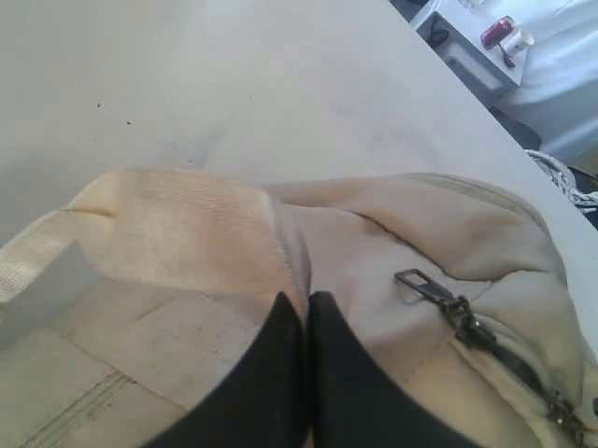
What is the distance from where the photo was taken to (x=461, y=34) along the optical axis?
1.581 m

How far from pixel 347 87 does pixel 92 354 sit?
1.143 ft

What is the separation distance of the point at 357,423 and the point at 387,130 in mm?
428

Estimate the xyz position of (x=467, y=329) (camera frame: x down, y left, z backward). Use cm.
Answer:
(8.6, -11.7, -31.8)

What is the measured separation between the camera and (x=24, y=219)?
0.278 m

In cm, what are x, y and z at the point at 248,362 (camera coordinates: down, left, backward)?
(2.9, 0.9, -8.3)

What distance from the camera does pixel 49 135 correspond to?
30.9 cm

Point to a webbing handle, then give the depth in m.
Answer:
(38, 257), 0.225 m

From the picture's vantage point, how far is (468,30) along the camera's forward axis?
1.606 metres

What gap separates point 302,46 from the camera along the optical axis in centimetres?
47.2

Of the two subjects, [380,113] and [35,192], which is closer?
[35,192]

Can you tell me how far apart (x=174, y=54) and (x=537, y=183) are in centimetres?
43.9

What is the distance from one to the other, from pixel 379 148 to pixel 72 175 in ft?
0.908

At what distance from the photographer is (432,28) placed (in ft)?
5.287

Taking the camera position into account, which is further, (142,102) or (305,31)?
(305,31)

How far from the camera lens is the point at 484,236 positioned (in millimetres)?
364

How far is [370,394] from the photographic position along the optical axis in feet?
0.238

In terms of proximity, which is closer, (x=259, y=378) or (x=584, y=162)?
(x=259, y=378)
